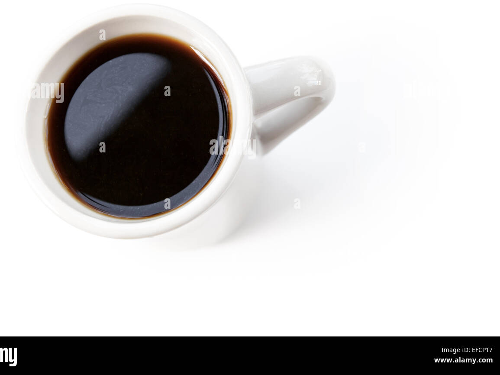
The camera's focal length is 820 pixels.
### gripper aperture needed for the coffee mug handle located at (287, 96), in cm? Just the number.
3.0

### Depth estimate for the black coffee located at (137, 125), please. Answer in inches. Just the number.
12.1

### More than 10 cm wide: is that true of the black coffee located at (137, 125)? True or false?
false

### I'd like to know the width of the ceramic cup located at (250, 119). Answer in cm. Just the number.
8.3

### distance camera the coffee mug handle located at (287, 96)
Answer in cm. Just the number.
30.2

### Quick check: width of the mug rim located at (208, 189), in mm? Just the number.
82

